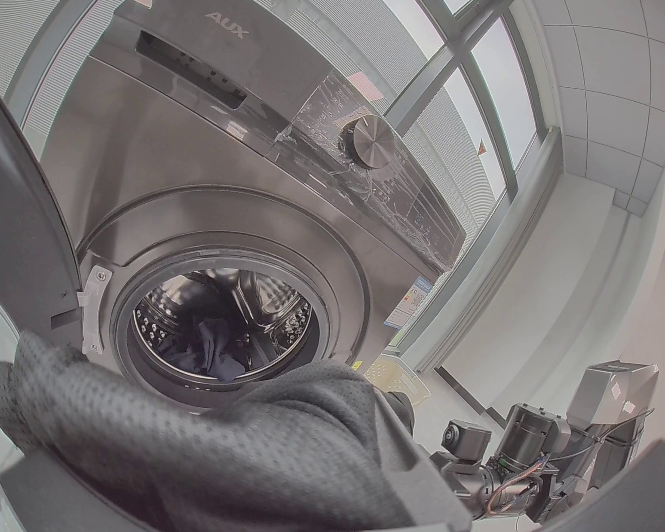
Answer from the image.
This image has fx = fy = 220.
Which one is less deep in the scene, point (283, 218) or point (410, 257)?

point (283, 218)

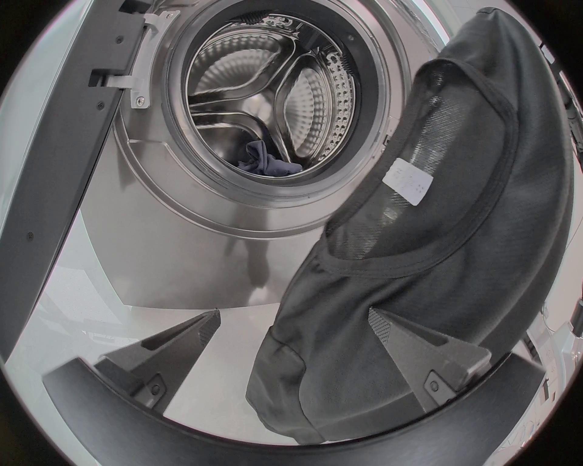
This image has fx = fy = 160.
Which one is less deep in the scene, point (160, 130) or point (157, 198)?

point (160, 130)

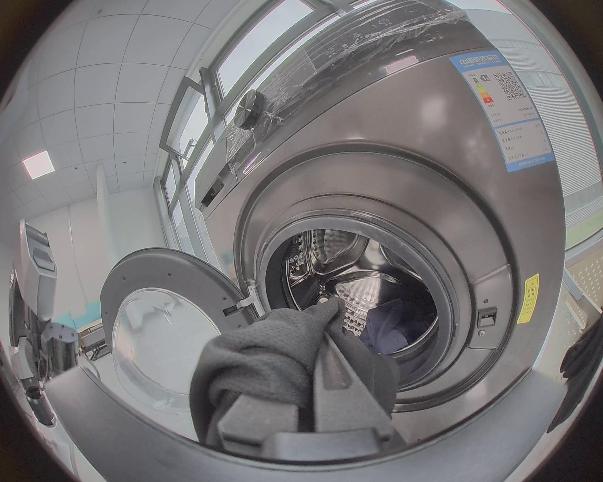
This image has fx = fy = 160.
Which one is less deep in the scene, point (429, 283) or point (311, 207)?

point (429, 283)

